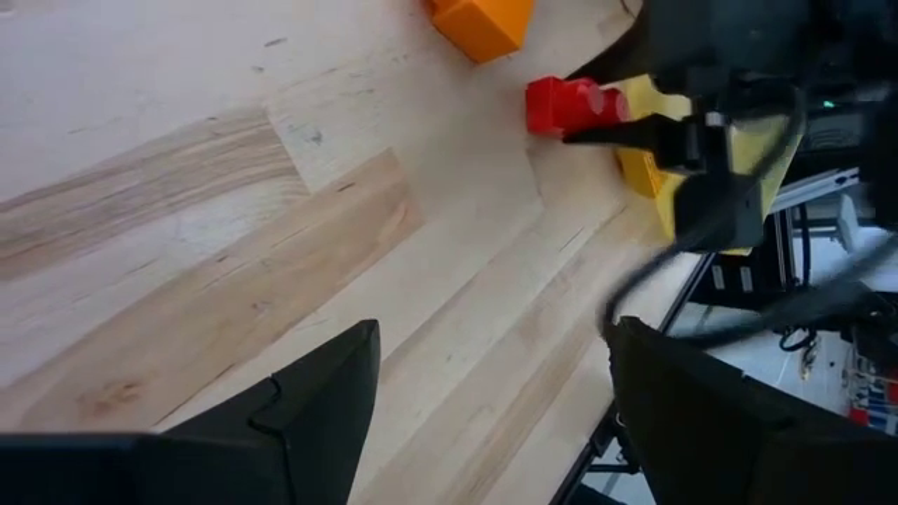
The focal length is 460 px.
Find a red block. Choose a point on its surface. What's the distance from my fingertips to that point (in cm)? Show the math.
Where the fingertips would meet: at (495, 336), depth ≈ 11.0 cm
Red block: at (571, 107), depth ≈ 27.1 cm
Ahead = object depth − fingertip depth = 27.1 − 11.0 = 16.1 cm
Right of the fingertips ≈ 6.1 cm
Down from the fingertips ≈ -10.8 cm
Total distance = √(ahead² + right² + down²) = √(16.1² + 6.1² + (-10.8)²) = 20.3 cm
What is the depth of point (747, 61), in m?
0.173
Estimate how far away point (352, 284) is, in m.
0.212
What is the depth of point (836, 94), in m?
0.203
